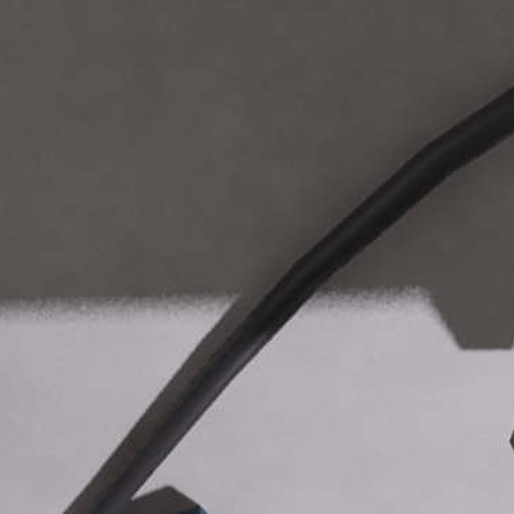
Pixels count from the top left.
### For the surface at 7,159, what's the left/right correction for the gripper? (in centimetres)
I'd say 3.6 cm to the left.

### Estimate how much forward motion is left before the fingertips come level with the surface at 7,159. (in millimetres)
The surface at 7,159: 16 mm.

